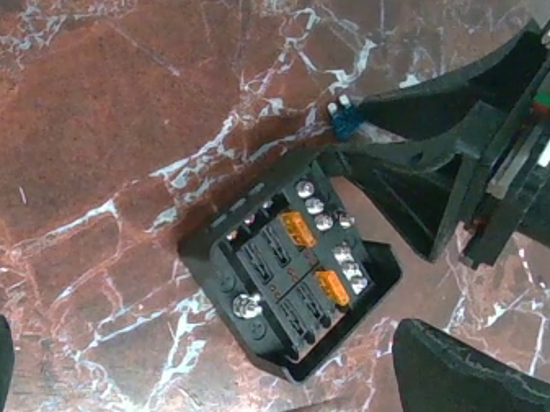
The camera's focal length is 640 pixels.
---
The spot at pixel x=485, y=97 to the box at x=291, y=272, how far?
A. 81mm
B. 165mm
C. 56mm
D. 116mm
D.

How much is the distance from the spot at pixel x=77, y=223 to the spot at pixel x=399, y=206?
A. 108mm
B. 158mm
B.

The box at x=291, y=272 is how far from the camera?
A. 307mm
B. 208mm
A.

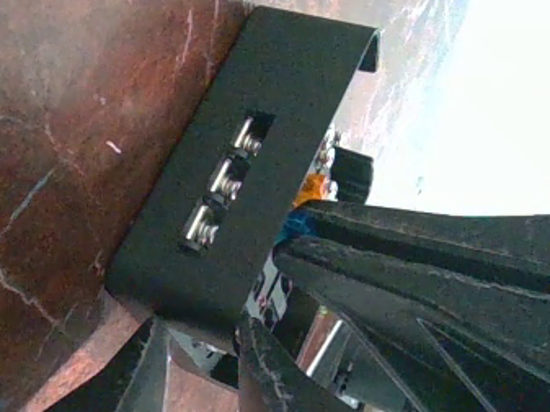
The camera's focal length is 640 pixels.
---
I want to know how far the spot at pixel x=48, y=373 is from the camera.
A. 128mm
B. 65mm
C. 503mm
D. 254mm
A.

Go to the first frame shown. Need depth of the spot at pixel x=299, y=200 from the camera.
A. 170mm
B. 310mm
B.

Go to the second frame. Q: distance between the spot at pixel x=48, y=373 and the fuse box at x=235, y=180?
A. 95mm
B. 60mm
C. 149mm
B.

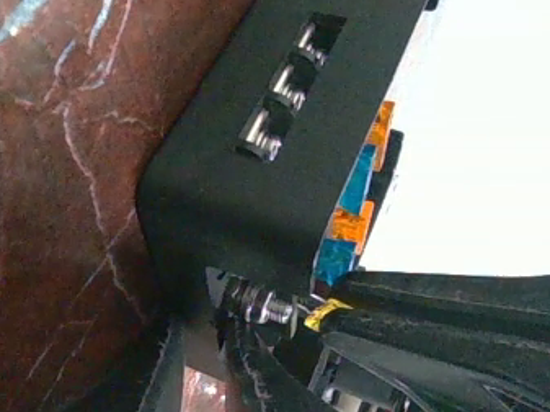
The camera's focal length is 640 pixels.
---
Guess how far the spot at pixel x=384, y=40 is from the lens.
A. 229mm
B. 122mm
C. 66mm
B.

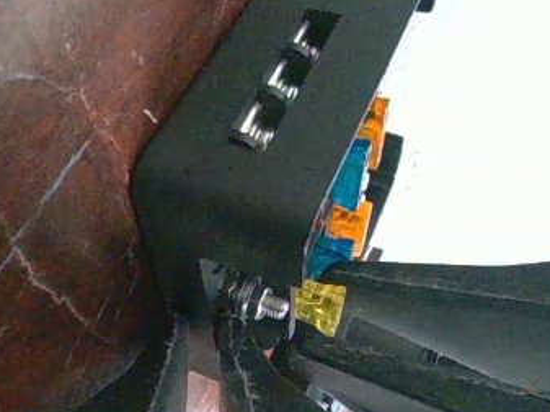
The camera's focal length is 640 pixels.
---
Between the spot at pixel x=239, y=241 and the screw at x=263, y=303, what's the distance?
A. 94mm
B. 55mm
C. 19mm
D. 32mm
D.

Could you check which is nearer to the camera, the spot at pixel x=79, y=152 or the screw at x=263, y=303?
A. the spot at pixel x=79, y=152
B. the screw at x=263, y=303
A.

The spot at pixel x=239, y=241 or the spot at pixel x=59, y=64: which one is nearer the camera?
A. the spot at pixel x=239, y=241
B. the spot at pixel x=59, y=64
B.

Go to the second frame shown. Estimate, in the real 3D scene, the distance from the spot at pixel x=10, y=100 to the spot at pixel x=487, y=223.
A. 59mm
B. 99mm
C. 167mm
B.

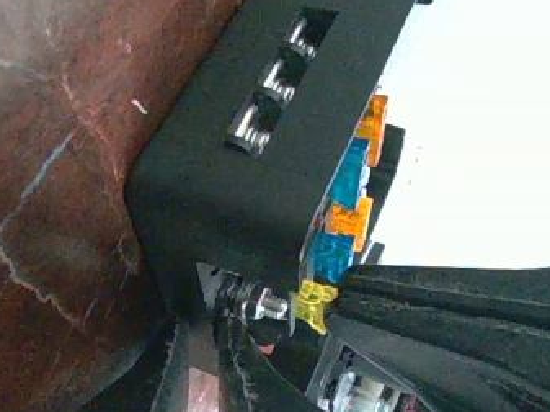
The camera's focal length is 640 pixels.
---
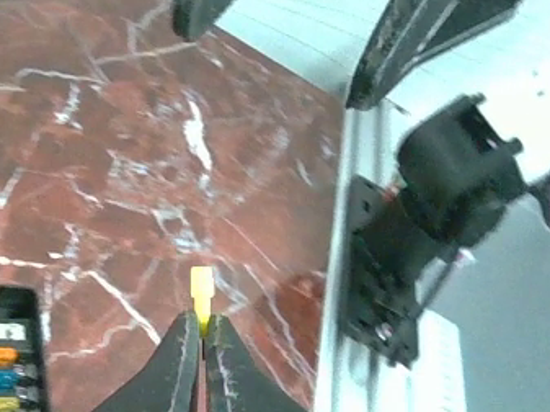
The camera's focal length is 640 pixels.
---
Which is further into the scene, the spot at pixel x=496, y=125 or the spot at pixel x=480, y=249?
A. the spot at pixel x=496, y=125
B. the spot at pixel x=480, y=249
B.

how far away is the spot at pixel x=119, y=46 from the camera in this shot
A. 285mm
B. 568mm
B.

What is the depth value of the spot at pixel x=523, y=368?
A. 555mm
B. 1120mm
A.

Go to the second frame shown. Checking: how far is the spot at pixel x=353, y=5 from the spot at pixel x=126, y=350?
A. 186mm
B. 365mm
A.

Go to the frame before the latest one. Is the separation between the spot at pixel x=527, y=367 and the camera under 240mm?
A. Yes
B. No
A.

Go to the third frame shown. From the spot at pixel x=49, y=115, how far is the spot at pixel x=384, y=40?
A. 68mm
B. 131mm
A.

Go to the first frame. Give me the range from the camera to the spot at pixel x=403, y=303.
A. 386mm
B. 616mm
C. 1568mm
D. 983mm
A.

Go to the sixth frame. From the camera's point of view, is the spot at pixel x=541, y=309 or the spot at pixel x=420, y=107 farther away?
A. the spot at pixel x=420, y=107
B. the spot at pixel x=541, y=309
A.

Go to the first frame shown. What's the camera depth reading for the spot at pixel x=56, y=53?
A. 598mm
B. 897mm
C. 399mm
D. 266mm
D.

